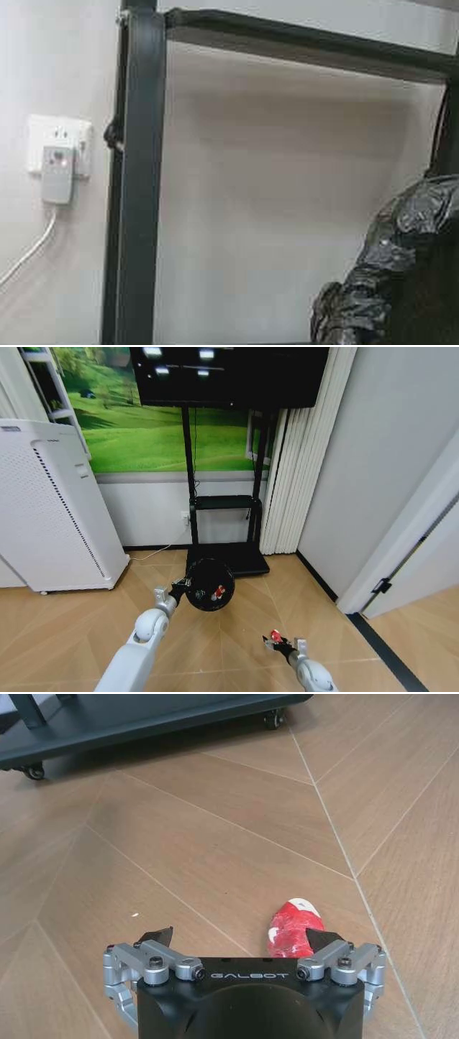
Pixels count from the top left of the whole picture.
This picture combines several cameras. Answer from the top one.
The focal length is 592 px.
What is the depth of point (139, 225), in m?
0.660
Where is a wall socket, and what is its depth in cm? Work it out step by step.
Location: (59, 129)
Edges: (28, 144), (91, 148)
Apparent size = √((91 - 28)² + (148 - 144)²) = 63 px
Actual size ≈ 8.8 cm
Distance = focal length · actual size / apparent size = 592 · 8.8 / 63 = 82.7 cm
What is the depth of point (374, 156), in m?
1.057
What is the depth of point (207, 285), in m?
1.023
